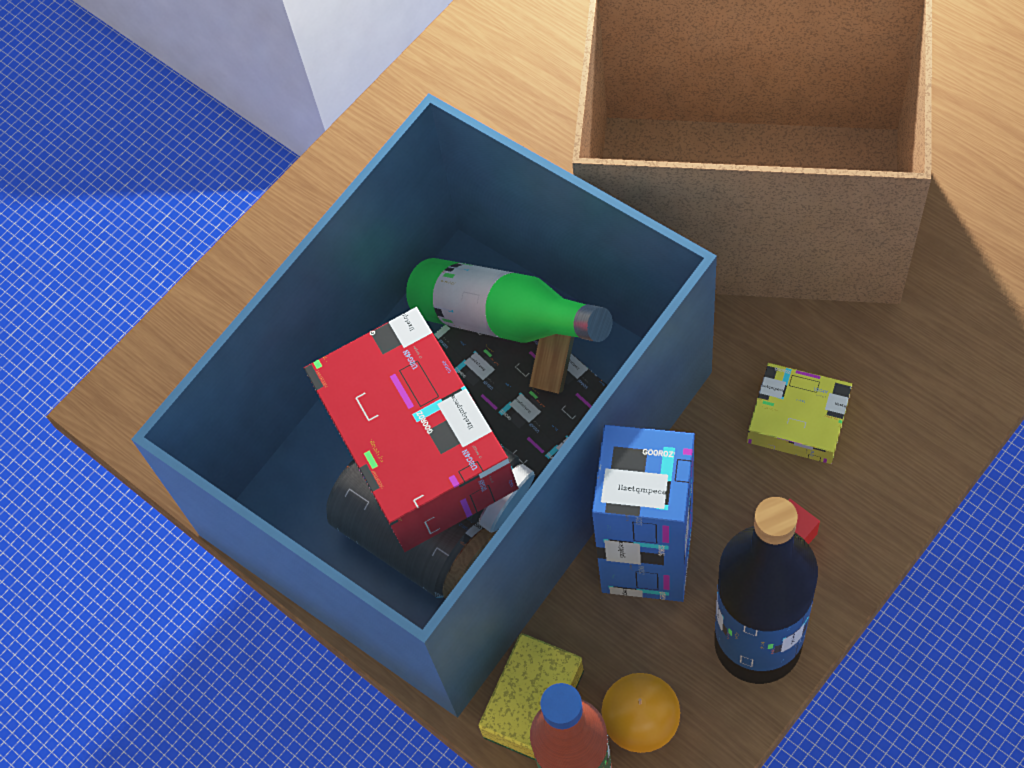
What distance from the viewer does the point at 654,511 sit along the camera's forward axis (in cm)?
134.5

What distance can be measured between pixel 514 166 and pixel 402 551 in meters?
0.349

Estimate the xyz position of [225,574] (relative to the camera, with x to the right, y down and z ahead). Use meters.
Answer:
(-0.401, 0.267, 2.403)

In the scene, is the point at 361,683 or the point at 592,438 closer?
the point at 592,438

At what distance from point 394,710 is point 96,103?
1.133 metres

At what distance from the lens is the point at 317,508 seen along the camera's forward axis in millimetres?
1582

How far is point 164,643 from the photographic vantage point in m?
2.367

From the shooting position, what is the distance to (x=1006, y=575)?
7.565 ft

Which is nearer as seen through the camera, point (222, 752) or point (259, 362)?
point (259, 362)

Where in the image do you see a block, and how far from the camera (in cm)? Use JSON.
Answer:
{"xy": [552, 363], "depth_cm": 156.6}

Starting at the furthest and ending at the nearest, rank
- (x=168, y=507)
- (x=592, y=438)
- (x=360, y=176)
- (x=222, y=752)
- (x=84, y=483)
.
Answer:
(x=84, y=483) > (x=222, y=752) > (x=168, y=507) > (x=360, y=176) > (x=592, y=438)

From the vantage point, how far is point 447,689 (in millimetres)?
1414

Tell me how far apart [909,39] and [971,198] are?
184 millimetres

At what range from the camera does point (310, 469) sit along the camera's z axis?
1600 millimetres

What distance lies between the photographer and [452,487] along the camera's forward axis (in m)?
1.354

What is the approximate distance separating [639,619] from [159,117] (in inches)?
60.94

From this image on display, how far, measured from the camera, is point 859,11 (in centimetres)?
154.6

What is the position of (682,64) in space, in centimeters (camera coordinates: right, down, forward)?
(16.3, -30.6, 164.6)
